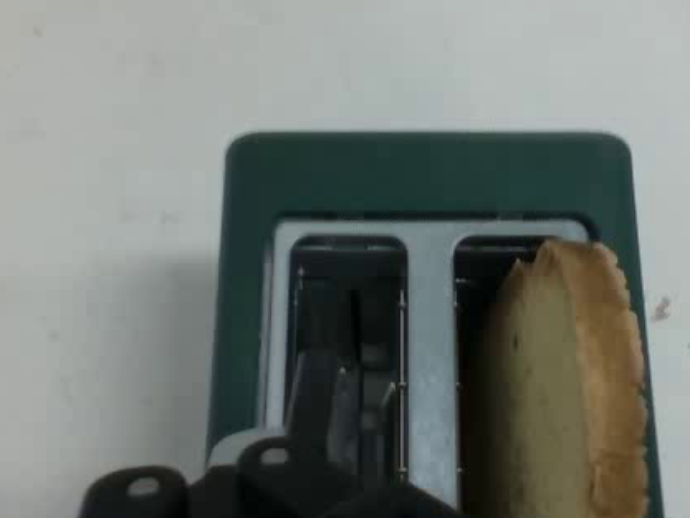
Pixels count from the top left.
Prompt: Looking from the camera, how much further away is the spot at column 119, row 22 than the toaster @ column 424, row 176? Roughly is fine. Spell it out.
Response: Twenty-three centimetres

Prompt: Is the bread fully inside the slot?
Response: No, it is sticking out of the right slot.

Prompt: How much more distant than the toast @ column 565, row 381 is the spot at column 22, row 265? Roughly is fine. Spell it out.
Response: Twenty-four centimetres

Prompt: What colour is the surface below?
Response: White

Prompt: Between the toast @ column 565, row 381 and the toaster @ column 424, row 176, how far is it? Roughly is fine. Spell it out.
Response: Nine centimetres

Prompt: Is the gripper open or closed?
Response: Partly open

